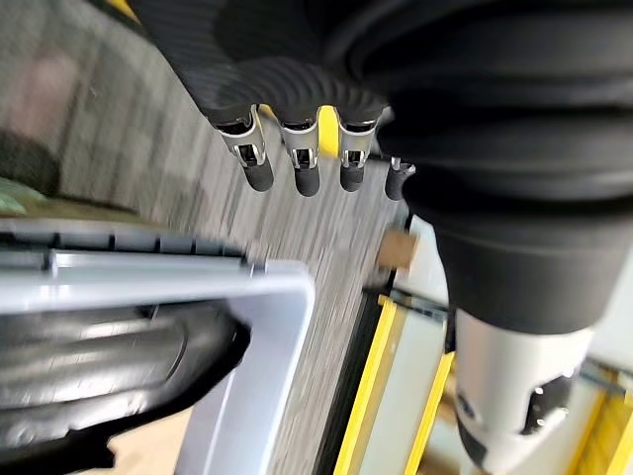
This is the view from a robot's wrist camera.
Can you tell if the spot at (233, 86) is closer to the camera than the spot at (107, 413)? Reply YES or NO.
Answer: YES
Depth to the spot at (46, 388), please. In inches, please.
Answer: 8.9 inches
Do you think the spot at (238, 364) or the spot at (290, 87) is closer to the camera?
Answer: the spot at (290, 87)
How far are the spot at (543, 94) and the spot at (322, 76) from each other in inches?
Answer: 2.0 inches
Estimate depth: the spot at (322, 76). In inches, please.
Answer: 3.1 inches
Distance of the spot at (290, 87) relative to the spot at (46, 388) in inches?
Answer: 11.0 inches
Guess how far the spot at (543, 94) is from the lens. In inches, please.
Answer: 1.8 inches
